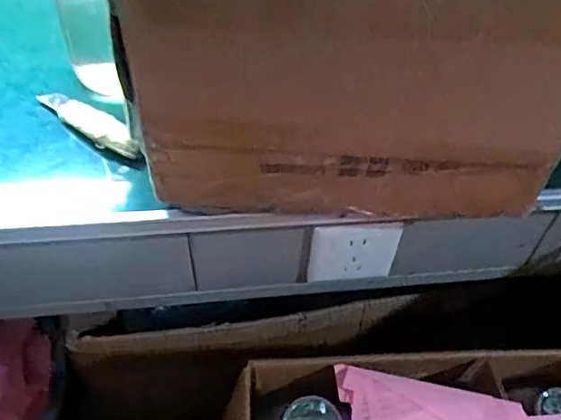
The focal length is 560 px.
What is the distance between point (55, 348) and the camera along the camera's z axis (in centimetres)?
80.4

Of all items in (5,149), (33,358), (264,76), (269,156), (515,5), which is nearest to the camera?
(515,5)

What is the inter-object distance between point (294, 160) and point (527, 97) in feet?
0.521

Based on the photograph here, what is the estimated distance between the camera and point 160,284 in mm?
532

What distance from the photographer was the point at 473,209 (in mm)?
440

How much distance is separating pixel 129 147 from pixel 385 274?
0.272 m

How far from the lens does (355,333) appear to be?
2.206 ft

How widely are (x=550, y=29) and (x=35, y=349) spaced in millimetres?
760

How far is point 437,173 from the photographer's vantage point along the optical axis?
39.7 cm

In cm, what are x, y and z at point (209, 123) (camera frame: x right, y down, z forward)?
(-4.7, -5.7, 37.3)

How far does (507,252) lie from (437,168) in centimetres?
21.1

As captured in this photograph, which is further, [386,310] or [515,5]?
[386,310]

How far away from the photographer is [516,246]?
549 millimetres

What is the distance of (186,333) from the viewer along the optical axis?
61.4 cm

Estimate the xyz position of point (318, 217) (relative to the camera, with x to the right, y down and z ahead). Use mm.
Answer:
(30, 6, 438)

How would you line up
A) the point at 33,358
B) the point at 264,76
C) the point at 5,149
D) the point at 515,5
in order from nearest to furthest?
the point at 515,5
the point at 264,76
the point at 5,149
the point at 33,358

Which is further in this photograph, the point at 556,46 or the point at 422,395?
the point at 422,395

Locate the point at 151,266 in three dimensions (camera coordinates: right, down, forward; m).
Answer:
(-0.116, 0.051, 0.510)

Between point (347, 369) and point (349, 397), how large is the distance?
0.023 metres

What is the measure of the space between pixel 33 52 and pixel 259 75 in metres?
0.274

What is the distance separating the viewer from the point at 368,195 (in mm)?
420

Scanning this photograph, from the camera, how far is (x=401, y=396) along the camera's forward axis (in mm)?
466
